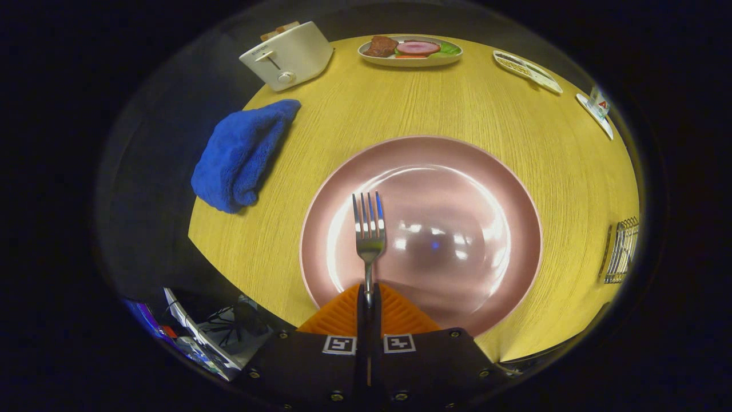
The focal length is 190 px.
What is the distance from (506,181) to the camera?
114 mm

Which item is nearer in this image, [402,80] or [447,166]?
[447,166]

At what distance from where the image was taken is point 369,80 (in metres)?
0.213

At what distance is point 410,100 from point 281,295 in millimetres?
296

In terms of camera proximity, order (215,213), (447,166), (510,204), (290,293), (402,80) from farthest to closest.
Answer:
(215,213)
(402,80)
(290,293)
(447,166)
(510,204)

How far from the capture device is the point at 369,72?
0.220m

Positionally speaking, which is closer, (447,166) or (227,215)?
(447,166)

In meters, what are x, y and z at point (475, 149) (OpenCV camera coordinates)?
(0.079, -0.055, 0.119)

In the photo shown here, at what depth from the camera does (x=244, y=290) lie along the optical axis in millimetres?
178

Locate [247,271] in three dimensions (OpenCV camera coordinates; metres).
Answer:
(-0.150, 0.081, 0.182)

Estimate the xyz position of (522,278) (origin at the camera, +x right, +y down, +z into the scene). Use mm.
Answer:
(115, 57, 99)

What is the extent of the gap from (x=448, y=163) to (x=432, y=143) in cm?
2.2

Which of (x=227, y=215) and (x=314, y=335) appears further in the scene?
(x=227, y=215)

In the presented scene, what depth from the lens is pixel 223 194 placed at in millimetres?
161

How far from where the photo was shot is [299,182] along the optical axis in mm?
190

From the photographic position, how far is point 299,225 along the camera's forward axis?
17.6 cm

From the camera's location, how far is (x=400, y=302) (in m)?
0.107

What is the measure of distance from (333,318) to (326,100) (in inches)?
11.56

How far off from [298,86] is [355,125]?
21.1 cm

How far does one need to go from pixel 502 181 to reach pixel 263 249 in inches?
9.53

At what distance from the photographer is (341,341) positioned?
6.2 cm

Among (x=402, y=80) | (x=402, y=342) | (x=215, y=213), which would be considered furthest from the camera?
(x=215, y=213)

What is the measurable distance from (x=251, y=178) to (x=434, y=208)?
19.2cm
